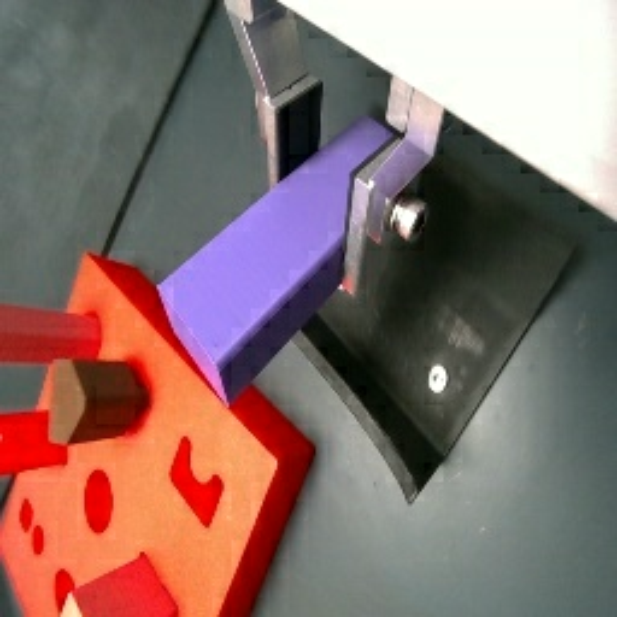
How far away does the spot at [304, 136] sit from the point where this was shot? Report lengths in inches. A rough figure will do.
6 inches
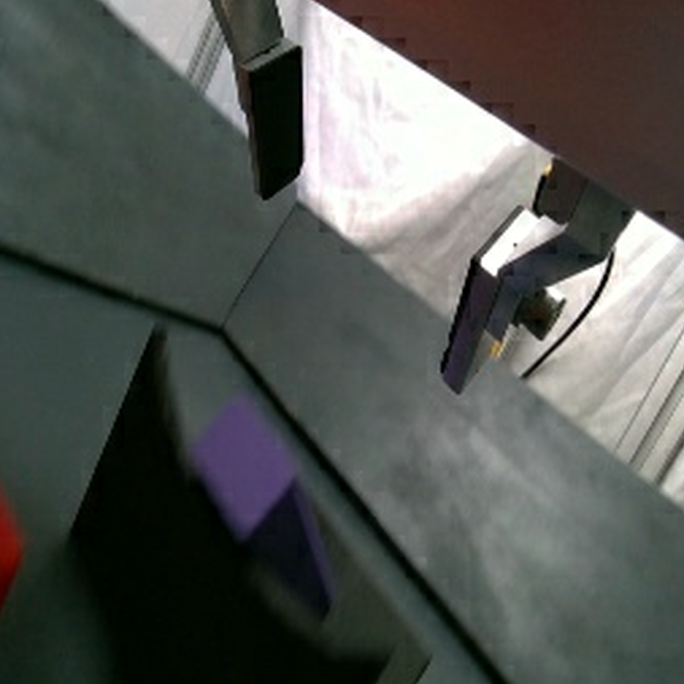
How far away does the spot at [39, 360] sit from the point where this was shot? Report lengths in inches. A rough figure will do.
9 inches
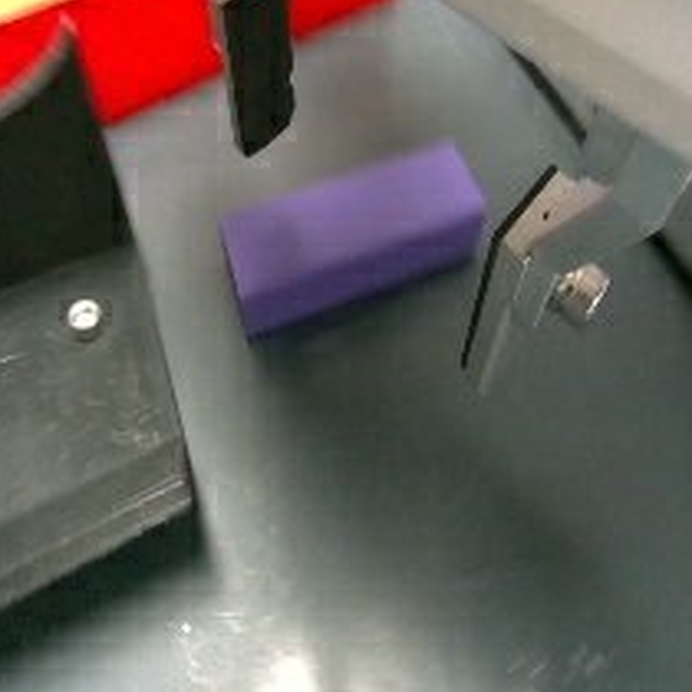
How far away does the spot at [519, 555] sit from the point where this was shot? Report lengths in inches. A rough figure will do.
7 inches
